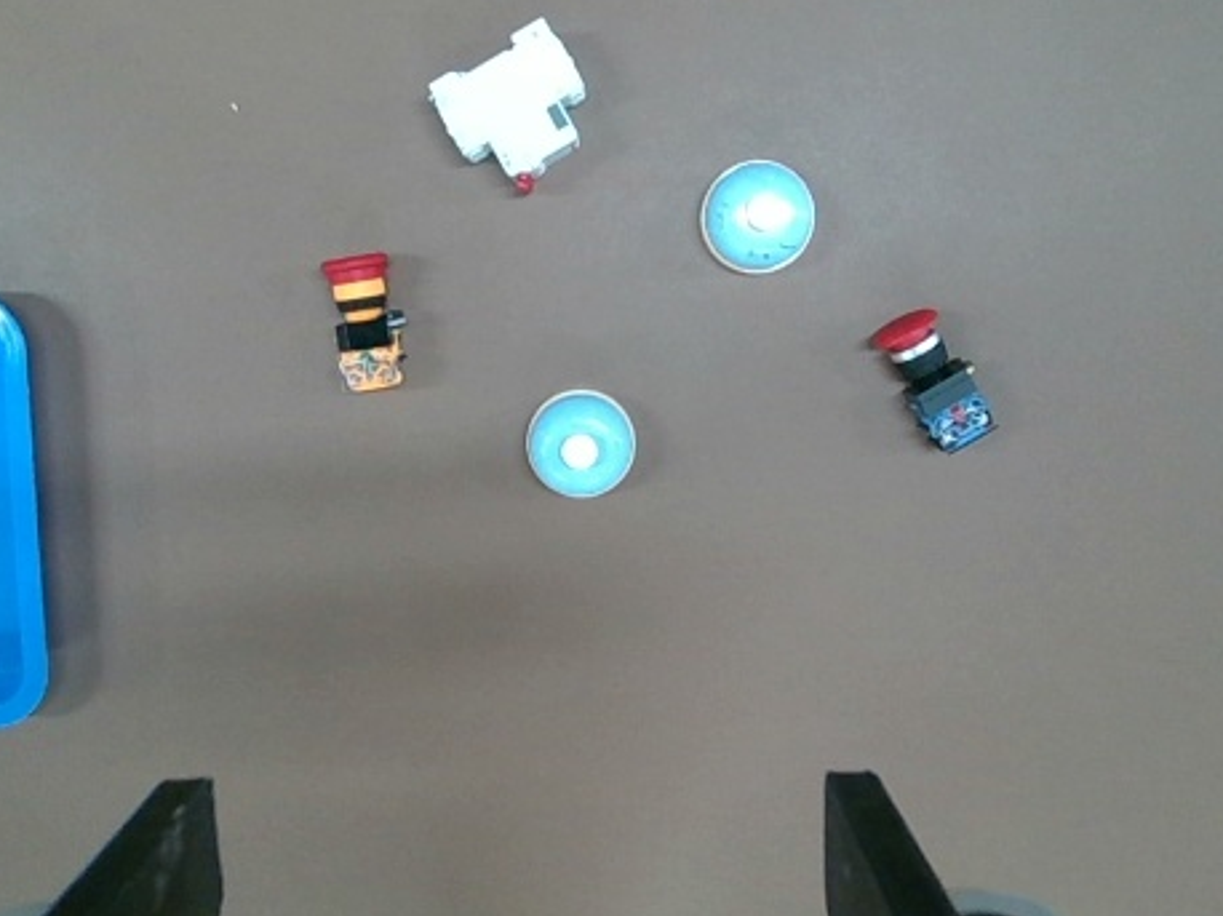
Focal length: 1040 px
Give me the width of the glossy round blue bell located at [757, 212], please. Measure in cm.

roughly 6.2 centimeters

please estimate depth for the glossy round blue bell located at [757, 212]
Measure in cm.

The glossy round blue bell located at [757, 212] sits about 56.0 centimeters away.

